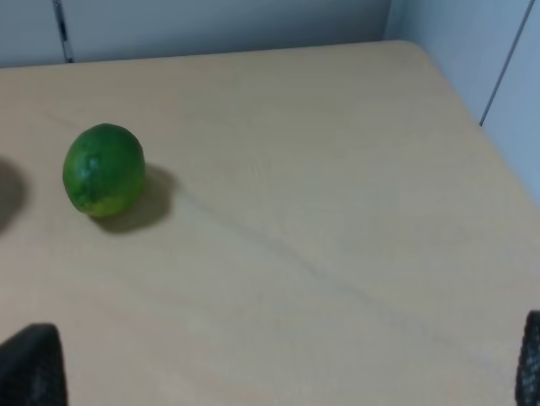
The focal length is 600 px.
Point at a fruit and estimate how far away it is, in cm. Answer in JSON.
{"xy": [105, 164], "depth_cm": 46.7}
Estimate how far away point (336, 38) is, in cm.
76.8
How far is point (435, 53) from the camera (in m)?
0.699
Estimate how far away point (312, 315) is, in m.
0.457
